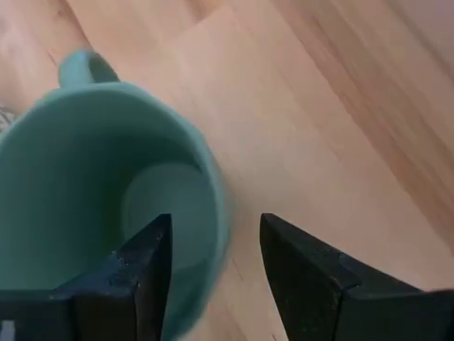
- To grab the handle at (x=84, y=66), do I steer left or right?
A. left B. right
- A
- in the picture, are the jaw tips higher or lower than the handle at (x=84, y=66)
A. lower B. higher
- A
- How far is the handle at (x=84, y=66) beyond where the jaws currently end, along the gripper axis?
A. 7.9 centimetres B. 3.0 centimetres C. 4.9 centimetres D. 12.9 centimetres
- B
